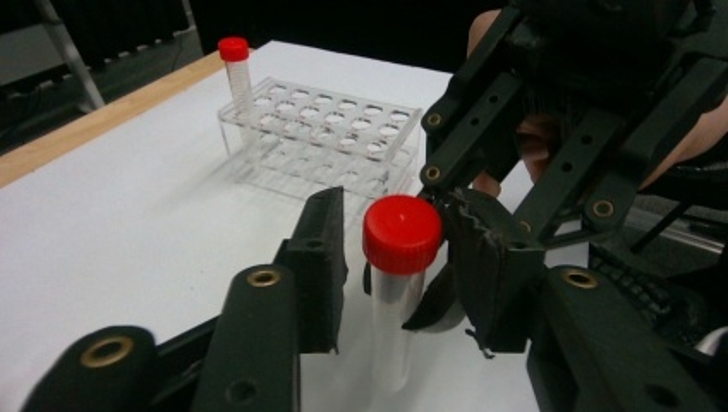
Depth to the red-capped test tube at pixel (234, 48), please.
0.273 m

Jaw opening for the red cap at pixel (402, 227)?
0.020 m

